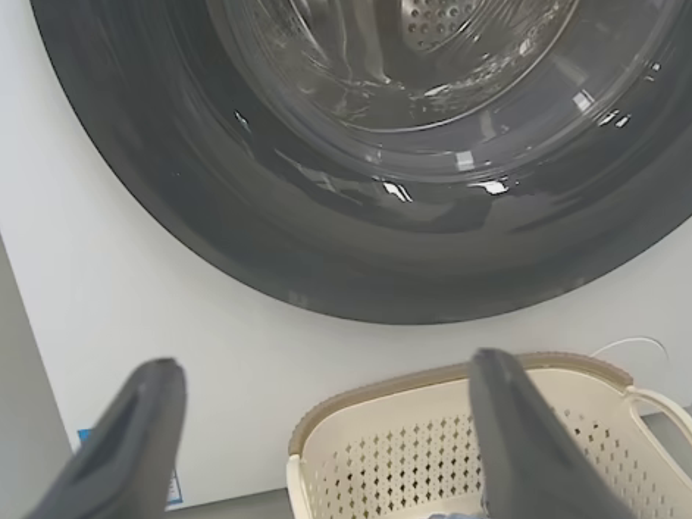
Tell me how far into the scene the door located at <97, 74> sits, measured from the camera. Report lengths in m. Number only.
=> 0.373
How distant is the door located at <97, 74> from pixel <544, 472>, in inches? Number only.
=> 13.7
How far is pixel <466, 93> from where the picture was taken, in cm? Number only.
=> 50.9
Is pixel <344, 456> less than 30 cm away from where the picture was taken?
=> No.
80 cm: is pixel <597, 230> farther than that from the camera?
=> No.
